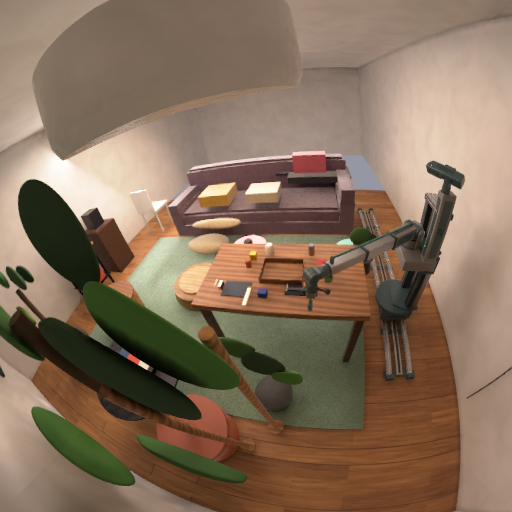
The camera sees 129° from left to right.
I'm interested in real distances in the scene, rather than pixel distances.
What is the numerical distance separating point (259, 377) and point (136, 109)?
1970 mm

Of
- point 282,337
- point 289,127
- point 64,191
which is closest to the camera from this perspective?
point 282,337

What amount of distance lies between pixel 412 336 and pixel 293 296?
139.3cm

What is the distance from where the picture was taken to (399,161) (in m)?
2.95

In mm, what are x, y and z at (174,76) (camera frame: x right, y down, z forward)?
(-158, -349, 323)

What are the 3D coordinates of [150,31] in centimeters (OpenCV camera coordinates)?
(-20.2, -42.9, 24.5)

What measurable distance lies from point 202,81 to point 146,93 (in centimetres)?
11.5

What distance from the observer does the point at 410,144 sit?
2394 mm

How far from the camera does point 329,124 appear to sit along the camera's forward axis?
217.63 inches

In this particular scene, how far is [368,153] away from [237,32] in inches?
237.90

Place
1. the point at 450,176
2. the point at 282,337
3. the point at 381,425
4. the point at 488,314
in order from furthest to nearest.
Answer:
the point at 282,337 > the point at 381,425 > the point at 488,314 > the point at 450,176

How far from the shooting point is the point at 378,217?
129.65 inches

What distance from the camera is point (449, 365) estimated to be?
137.2 centimetres

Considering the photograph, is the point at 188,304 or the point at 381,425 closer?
the point at 381,425

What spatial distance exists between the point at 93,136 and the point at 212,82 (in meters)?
0.29

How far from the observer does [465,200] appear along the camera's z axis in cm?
134.4

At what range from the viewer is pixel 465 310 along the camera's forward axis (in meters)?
1.33

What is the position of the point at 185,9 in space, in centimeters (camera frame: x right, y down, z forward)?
(-13.8, -48.3, 23.7)

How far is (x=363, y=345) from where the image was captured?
1789 millimetres

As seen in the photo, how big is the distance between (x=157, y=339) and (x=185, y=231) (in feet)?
11.75

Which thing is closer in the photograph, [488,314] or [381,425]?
[488,314]

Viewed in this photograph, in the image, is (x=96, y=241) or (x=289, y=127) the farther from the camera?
(x=289, y=127)

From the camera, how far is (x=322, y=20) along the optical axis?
118.1 cm
